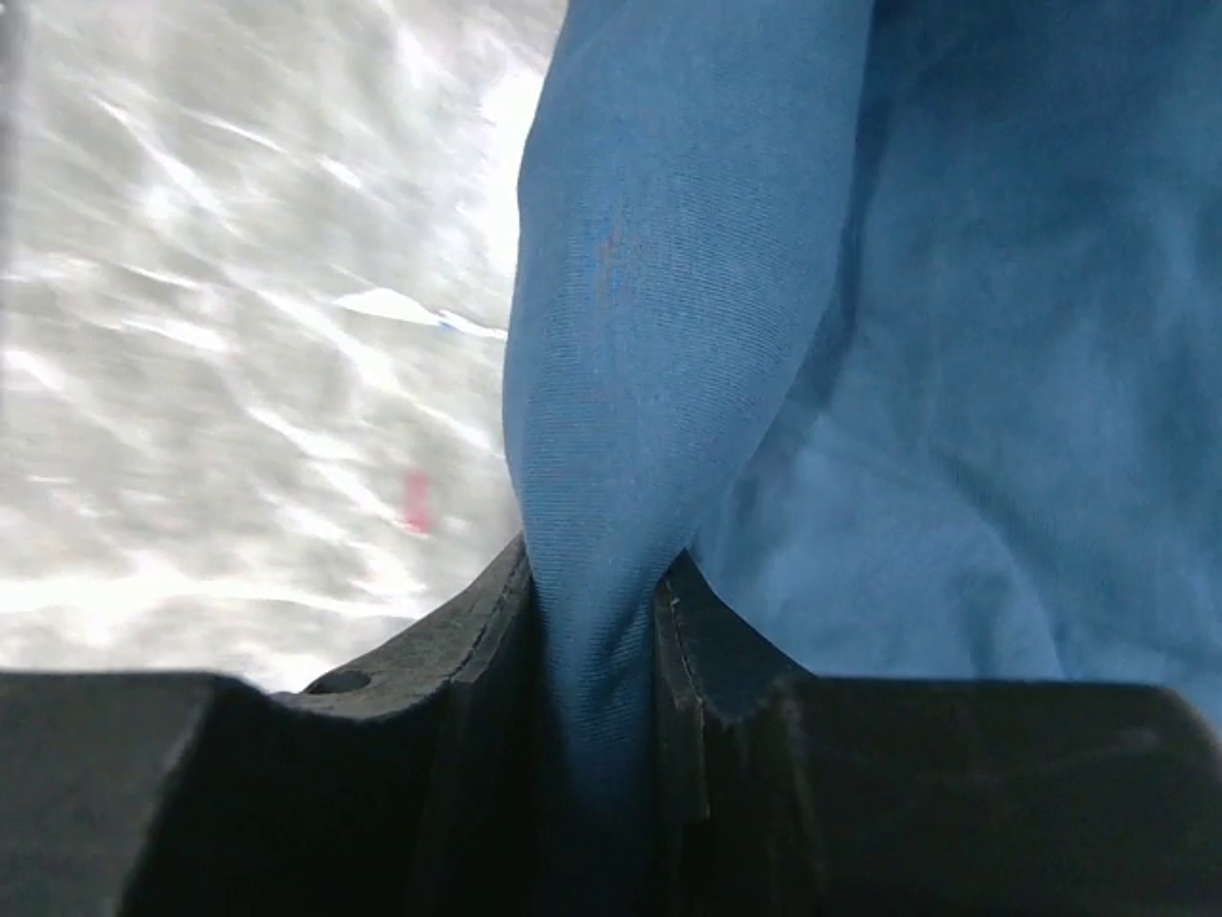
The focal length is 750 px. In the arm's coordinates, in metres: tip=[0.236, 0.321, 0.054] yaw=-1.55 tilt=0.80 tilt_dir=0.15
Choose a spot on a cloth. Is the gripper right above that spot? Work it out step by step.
Cloth: pixel (867, 323)
Spot straight below the gripper: (599, 547)
Gap right in the image ≈ 0.057 m
Gap up in the image ≈ 0.047 m
Image right, in the arm's axes = (cos(yaw), sin(yaw)) = (cos(-1.55), sin(-1.55)) = (0.021, -1.000)
Image up, in the arm's axes = (-sin(yaw), cos(yaw)) = (1.000, 0.021)
Move = gap right · image right + gap up · image up = 0.057 · (0.021, -1.000) + 0.047 · (1.000, 0.021) = (0.048, -0.056) m
Target = tip + move = (0.236, 0.321) + (0.048, -0.056) = (0.284, 0.265) m
Distance to move = √(0.048² + (-0.056)²) = 0.074 m
Lined up (within 0.02 m)? 0.074 ≥ 0.02, so no
